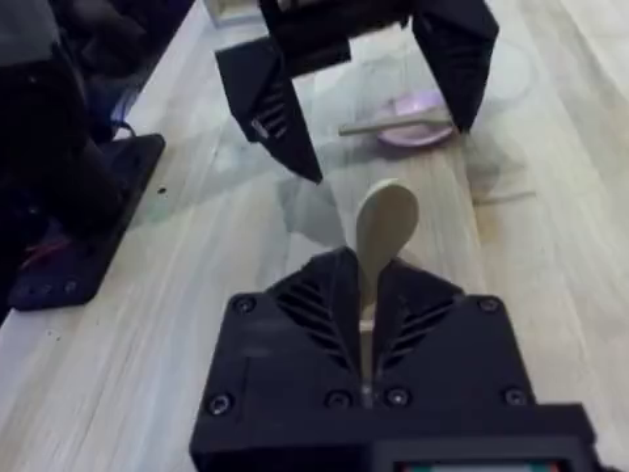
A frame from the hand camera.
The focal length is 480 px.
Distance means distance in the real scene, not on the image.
How much distance lies between point column 178, row 374 and point column 397, row 41, point to point?
Looks like 16.3 inches.
Find the distance between point column 241, row 173 and point column 232, row 210.
That's roughly 1.8 inches.
Depth of point column 33, row 432 from the viewer?
12.4 inches or so.
In terms of distance to the camera, which is greater: point column 232, row 210 or point column 178, row 374?
I think point column 232, row 210.
Work out how far point column 33, row 432 is from point column 595, row 130.
I get 17.6 inches.
Say the depth of point column 595, row 130.
It's roughly 14.1 inches from the lens.
quick check: point column 241, row 173 or point column 397, row 41 closer to cam?
I'd say point column 241, row 173.
